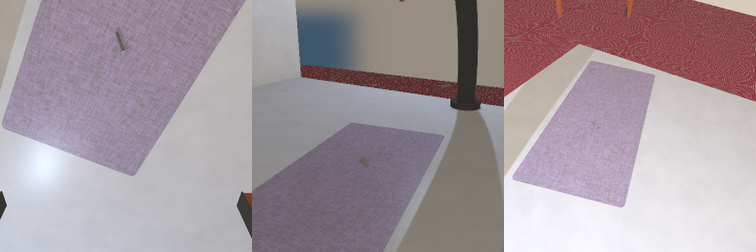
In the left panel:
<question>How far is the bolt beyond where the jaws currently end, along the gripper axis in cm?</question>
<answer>~28.7 cm</answer>
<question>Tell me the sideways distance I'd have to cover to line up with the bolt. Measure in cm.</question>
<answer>Left 0.2 cm</answer>
